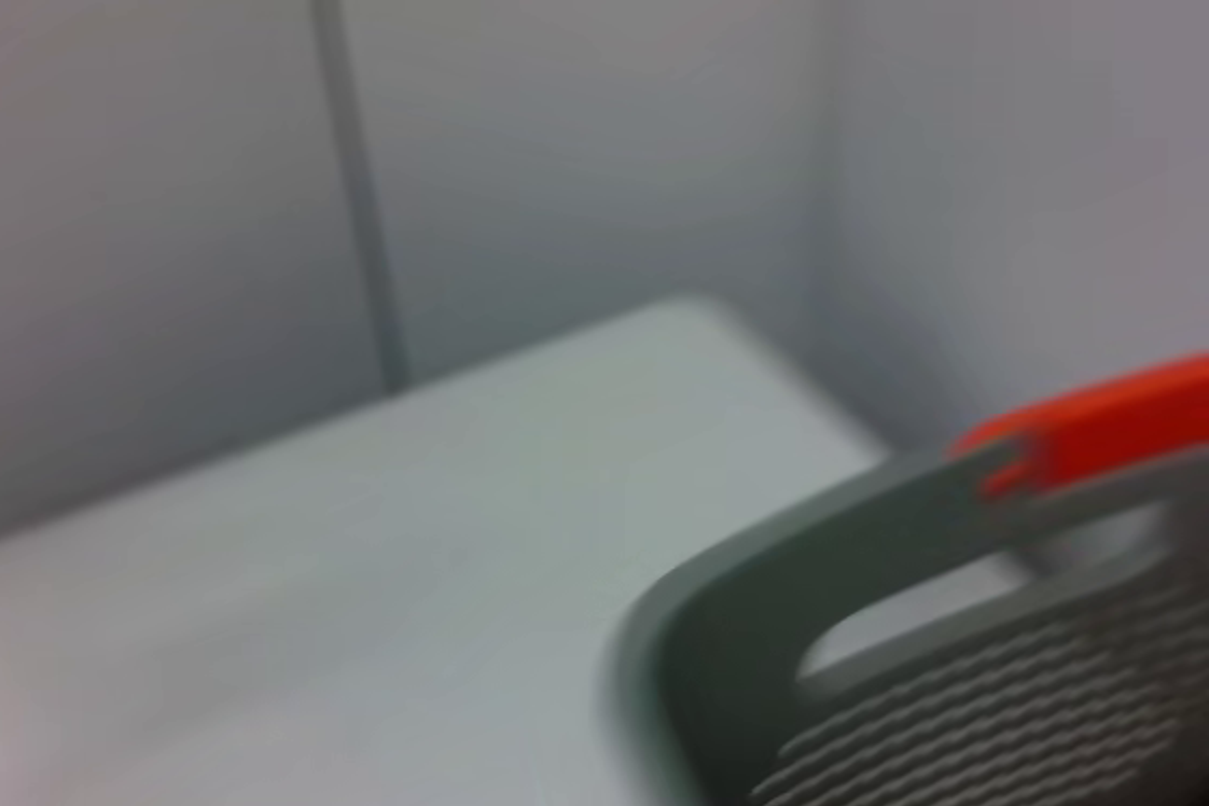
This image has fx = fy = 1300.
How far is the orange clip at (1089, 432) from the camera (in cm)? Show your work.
Physical span ~ 2.4 cm
Opposite edges: (1076, 388), (1102, 473)
Apparent span = sqrt((1102 - 1076)**2 + (473 - 388)**2) = 89 px
Depth = focal length * physical span / apparent span = 1300 * 2.4 / 89 = 35.1 cm
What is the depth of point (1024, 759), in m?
0.421
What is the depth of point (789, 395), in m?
0.679
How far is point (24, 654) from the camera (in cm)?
61.1
